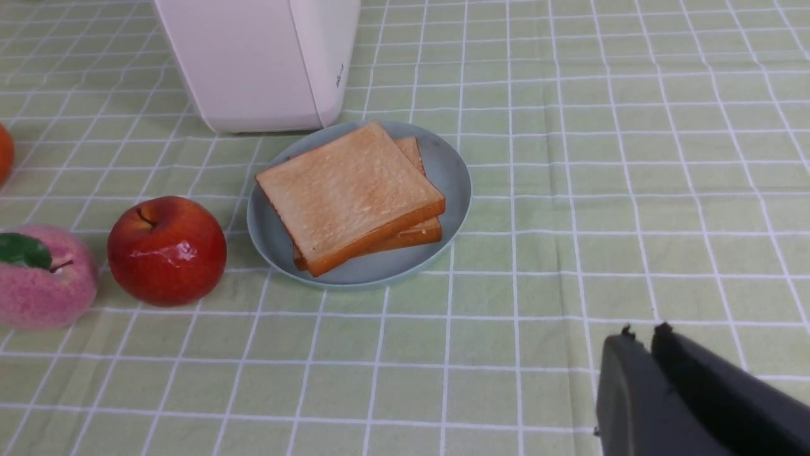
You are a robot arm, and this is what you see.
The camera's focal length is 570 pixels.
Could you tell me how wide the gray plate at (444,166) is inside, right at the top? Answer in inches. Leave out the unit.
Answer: 7.1
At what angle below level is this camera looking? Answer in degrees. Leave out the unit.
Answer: 49
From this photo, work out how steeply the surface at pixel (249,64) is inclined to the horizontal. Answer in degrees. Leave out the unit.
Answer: 87
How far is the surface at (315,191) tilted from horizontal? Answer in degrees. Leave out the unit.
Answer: 0
